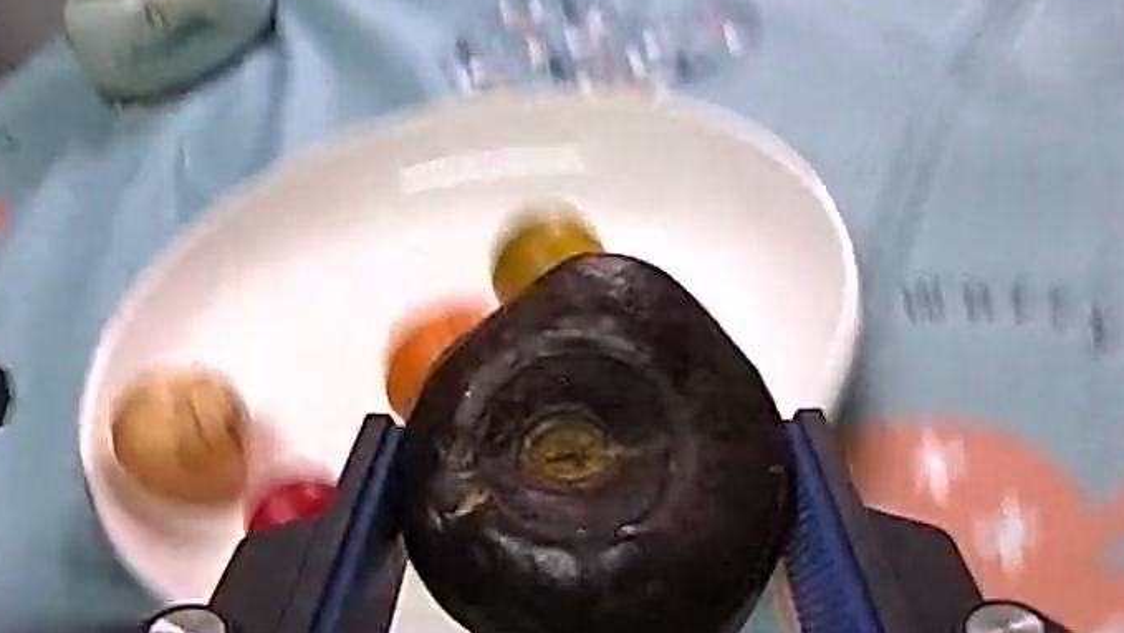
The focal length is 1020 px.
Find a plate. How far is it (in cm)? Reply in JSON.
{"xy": [287, 290], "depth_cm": 38.4}
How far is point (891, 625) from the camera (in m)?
0.080
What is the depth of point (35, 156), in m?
0.547
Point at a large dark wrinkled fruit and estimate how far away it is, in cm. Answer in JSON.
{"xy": [600, 492], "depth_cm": 10.3}
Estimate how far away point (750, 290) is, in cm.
33.4
